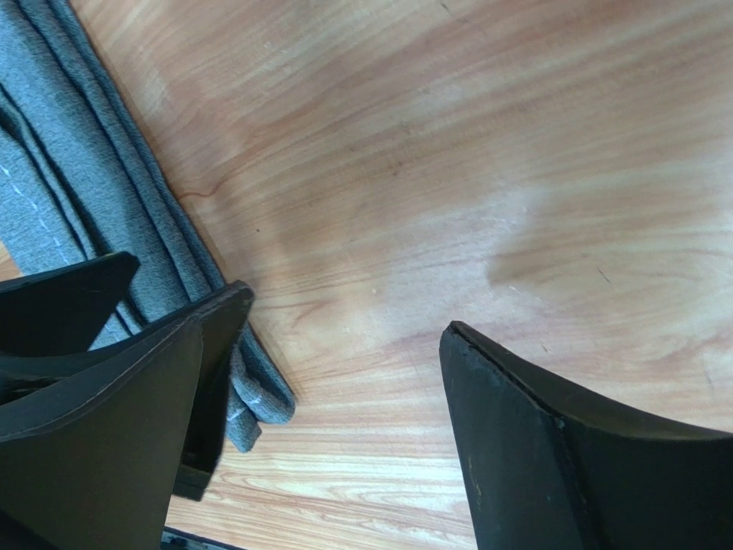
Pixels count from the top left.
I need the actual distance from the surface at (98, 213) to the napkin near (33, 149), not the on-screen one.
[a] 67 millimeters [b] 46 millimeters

[b] 46 millimeters

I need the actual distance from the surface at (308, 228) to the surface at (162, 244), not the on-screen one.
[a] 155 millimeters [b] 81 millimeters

[b] 81 millimeters

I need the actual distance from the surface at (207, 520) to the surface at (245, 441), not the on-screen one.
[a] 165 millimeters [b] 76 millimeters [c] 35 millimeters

[a] 165 millimeters

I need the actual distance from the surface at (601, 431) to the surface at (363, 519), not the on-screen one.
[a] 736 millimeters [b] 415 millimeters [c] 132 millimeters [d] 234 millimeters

[d] 234 millimeters

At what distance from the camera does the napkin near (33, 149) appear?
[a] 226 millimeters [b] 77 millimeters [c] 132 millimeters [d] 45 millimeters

[a] 226 millimeters

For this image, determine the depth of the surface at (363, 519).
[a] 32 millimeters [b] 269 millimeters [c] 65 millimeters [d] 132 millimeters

[b] 269 millimeters

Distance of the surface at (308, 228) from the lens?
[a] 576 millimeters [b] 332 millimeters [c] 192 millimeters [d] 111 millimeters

[c] 192 millimeters

